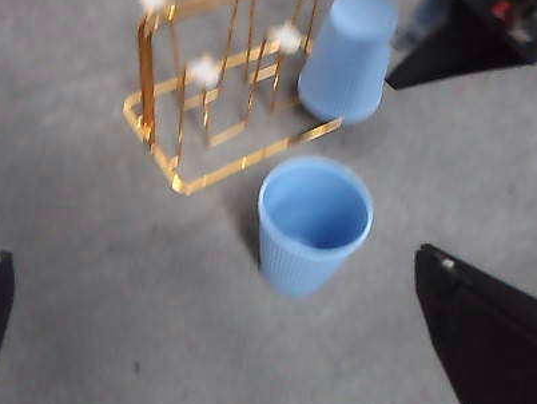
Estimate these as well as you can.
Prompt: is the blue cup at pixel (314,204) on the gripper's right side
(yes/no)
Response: Yes

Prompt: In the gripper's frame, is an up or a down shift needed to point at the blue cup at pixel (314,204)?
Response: The gripper should go down.

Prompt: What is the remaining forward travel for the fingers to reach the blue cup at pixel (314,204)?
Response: About 33.6 cm, forward only.

